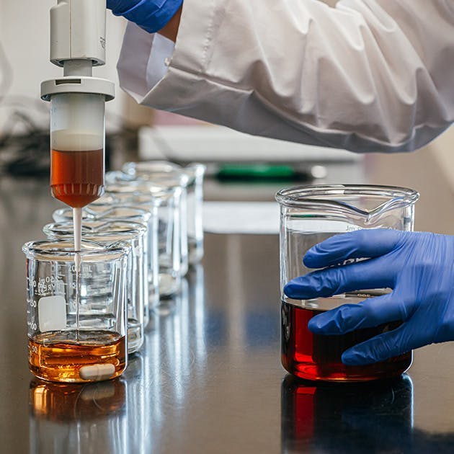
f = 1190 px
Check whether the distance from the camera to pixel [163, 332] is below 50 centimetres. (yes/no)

No.

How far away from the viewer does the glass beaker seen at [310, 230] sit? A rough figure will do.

Approx. 82 centimetres.

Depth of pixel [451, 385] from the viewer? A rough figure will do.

Approx. 81 centimetres.

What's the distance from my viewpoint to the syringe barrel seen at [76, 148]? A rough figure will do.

Approx. 79 centimetres.

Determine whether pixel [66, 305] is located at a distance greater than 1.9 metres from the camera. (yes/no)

No.

